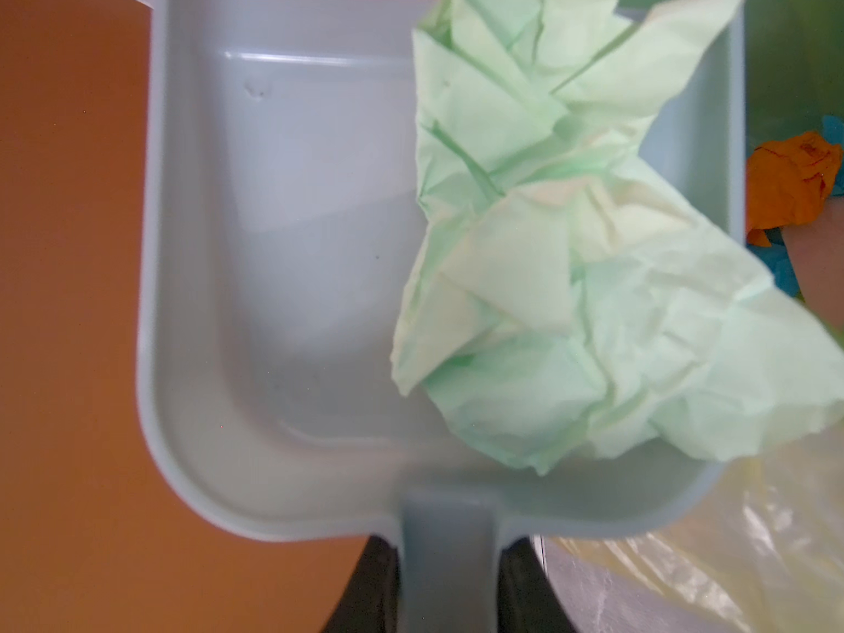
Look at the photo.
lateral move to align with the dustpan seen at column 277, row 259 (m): left: 0.04
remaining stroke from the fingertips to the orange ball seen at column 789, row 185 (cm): 19
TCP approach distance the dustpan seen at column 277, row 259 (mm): 29
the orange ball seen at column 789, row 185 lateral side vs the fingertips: right
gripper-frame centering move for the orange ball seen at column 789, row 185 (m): right: 0.23, up: 0.04
